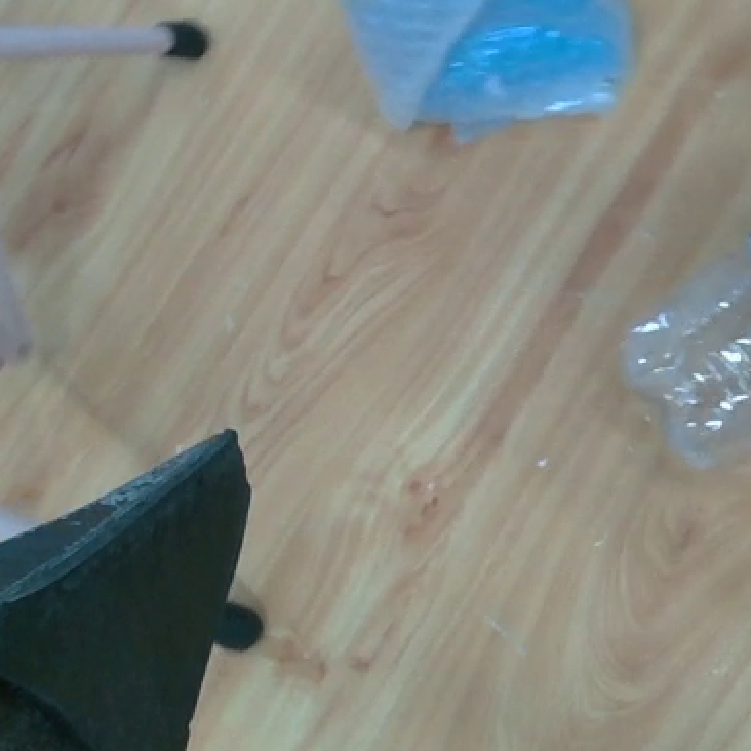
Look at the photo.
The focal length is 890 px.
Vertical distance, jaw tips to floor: 21.4 centimeters
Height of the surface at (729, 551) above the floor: 0.0 centimeters
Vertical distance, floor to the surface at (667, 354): 3.0 centimeters
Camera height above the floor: 35.5 centimeters
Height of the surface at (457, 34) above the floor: 6.6 centimeters
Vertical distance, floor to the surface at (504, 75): 3.5 centimeters
